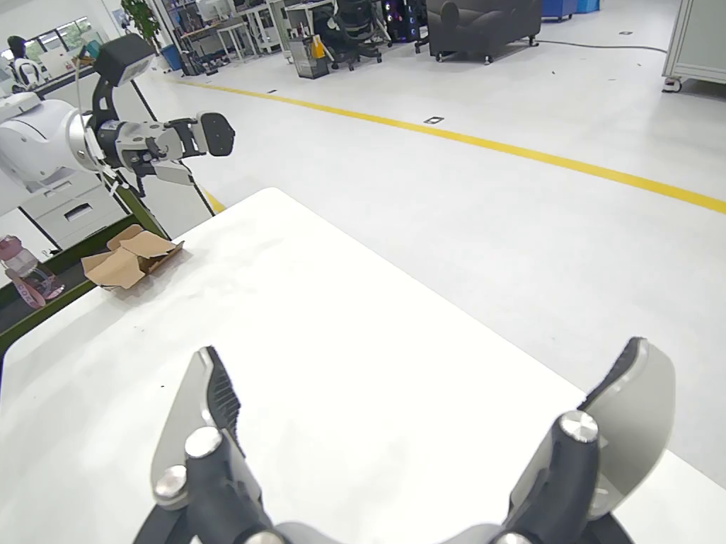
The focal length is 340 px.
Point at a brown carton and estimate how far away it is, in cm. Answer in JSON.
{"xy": [137, 252], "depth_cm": 58.4}
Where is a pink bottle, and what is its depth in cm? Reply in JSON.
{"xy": [43, 281], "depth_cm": 84.0}
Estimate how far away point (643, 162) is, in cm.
164.7
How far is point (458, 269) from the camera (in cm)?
136.7
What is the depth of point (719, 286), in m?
1.10
